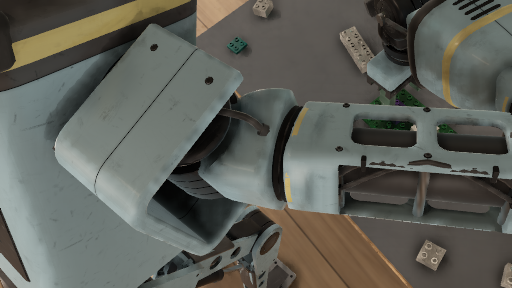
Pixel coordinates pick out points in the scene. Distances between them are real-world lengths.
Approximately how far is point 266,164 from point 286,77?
578mm

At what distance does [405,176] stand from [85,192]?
316mm

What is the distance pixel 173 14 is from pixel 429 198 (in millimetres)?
287

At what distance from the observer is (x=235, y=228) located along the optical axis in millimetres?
1029

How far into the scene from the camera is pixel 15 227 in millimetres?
472

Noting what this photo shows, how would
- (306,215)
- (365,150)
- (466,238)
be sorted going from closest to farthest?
(365,150), (466,238), (306,215)

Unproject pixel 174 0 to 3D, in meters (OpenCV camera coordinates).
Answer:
(-0.077, -0.135, 0.442)

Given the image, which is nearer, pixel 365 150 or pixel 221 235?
pixel 365 150

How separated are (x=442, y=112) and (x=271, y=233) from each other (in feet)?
2.411

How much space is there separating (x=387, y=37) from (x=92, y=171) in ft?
1.384

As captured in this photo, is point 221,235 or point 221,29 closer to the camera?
point 221,235

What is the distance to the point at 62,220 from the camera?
477 mm

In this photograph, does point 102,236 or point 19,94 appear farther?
point 102,236

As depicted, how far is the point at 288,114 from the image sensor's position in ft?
1.277

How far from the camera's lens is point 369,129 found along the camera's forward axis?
38.8 cm

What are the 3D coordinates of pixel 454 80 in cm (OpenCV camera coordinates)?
(19.6, -6.3, 46.3)

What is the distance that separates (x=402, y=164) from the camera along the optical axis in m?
0.344

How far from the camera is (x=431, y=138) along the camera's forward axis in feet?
1.162

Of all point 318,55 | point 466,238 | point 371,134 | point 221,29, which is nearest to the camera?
point 371,134

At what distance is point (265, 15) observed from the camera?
998 mm

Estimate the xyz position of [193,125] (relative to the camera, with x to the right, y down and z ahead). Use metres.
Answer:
(-0.047, -0.014, 0.349)

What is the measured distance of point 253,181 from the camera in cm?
37.0

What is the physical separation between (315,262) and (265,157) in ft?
3.900
